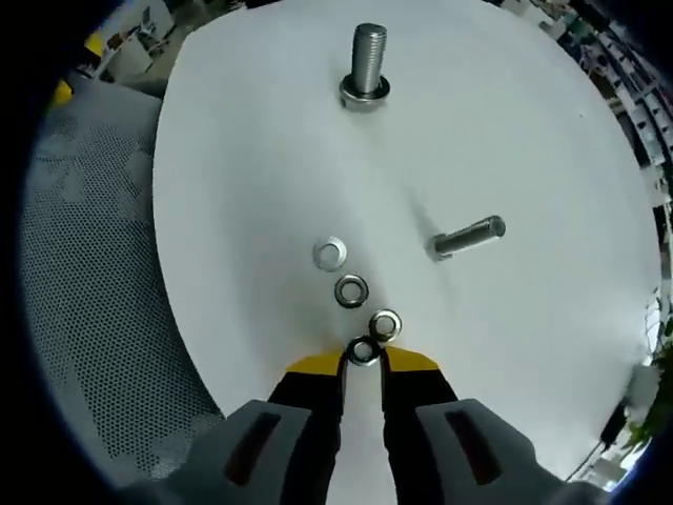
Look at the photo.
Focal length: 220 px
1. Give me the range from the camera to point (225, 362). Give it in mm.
116 mm
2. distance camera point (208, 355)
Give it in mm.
116 mm
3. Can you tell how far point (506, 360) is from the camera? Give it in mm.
123 mm
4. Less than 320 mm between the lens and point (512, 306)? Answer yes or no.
yes
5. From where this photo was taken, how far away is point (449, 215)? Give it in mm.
134 mm
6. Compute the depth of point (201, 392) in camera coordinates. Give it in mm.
117 mm
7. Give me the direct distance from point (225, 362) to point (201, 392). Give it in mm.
51 mm
